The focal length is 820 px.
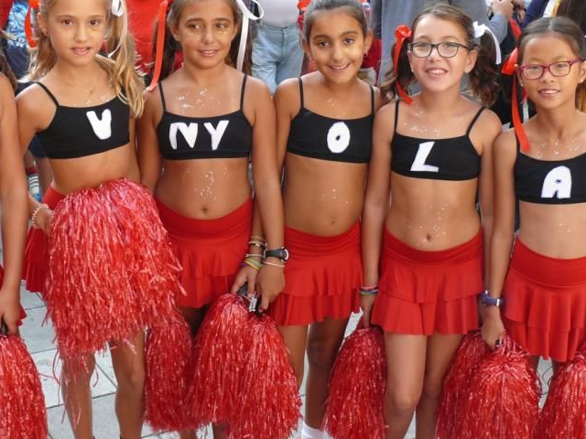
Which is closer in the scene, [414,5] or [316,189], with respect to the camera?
[316,189]

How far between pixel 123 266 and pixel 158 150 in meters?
0.40

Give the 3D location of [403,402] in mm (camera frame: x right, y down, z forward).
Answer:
(319, 532, 2414)

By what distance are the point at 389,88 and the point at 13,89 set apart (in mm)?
1099

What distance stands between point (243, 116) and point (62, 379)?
3.11ft

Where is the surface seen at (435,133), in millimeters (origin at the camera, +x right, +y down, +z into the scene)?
(405, -247, 2359)

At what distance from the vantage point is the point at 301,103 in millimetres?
2428

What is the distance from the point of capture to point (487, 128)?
237 centimetres

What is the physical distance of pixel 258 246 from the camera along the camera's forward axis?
2460mm

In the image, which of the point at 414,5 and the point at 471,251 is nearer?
the point at 471,251

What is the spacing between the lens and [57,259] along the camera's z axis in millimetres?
2222

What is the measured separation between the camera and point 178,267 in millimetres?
2348

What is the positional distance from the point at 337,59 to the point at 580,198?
0.78 meters

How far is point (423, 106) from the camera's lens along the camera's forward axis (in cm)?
241

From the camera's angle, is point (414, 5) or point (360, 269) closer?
point (360, 269)

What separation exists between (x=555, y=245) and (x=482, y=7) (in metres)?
1.64

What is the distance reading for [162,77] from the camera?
102 inches

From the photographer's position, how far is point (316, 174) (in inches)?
96.2

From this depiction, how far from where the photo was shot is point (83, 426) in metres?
2.49

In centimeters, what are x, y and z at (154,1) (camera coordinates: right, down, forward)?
(-81, -127, 472)

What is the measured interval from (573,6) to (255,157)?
185cm
